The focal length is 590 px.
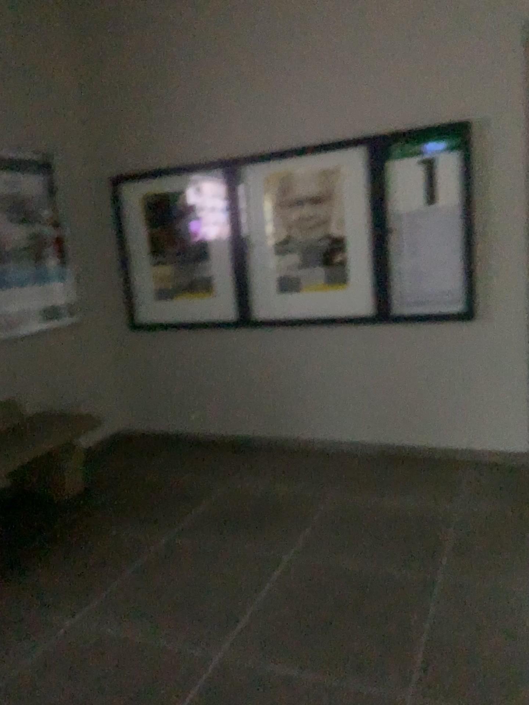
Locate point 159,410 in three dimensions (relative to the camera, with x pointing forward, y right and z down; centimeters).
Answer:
(455, -79, 50)

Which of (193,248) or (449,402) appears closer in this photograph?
(449,402)

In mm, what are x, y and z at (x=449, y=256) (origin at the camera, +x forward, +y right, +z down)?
(3531, 1103, -526)

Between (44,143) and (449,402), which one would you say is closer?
(449,402)

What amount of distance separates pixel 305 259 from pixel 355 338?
61cm

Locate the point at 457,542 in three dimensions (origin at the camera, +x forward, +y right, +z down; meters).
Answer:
(2.75, 0.90, 0.91)

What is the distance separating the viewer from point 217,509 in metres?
3.29

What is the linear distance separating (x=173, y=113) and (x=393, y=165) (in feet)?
5.14

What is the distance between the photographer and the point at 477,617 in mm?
2215

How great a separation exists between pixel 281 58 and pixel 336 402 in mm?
2227

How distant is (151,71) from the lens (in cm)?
409

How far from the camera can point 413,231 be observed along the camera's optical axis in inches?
141

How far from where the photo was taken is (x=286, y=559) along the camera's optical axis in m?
2.73

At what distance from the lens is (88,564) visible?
9.30 feet

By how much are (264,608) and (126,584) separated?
667 mm

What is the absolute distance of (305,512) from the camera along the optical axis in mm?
3180

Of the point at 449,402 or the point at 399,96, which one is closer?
the point at 399,96

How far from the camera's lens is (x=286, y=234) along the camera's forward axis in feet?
12.8

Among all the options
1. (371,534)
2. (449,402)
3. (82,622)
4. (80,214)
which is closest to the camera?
(82,622)

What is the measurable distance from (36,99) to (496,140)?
9.73 feet

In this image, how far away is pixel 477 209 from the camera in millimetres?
3416

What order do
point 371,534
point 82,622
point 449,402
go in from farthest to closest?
1. point 449,402
2. point 371,534
3. point 82,622

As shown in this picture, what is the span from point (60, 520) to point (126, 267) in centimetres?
192
